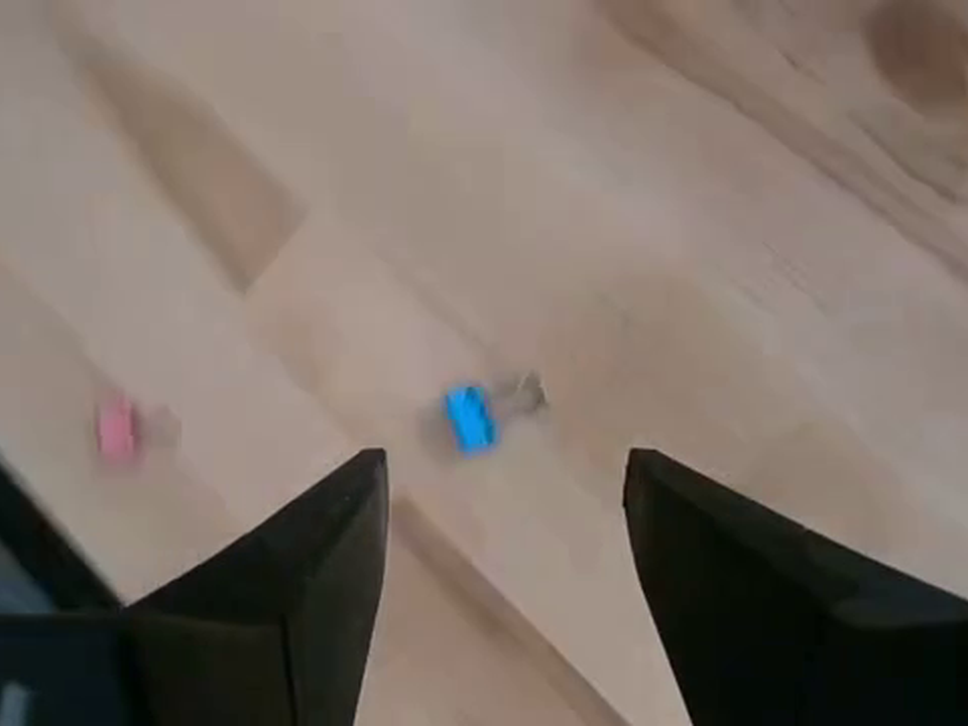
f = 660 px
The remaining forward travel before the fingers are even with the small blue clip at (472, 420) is 5.4 centimeters.
